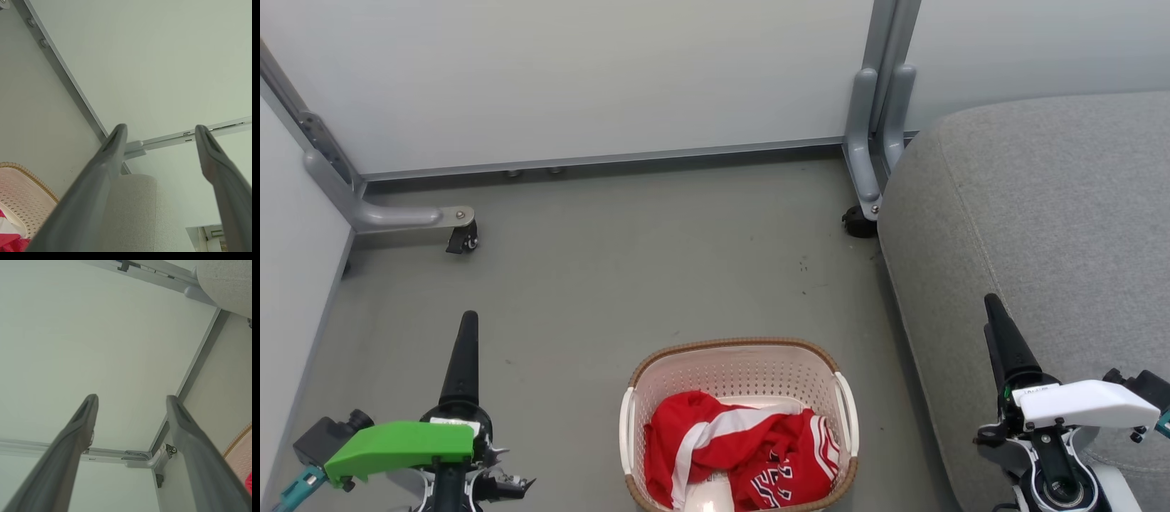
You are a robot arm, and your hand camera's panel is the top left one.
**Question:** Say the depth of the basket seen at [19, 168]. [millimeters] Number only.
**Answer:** 412

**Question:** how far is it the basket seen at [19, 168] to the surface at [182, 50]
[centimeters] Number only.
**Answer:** 63.1

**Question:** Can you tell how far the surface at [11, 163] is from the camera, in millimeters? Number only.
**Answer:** 395

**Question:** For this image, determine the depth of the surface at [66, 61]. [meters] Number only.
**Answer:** 0.752

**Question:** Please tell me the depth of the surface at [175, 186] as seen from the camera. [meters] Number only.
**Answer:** 1.134

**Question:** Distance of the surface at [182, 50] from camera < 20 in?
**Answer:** No

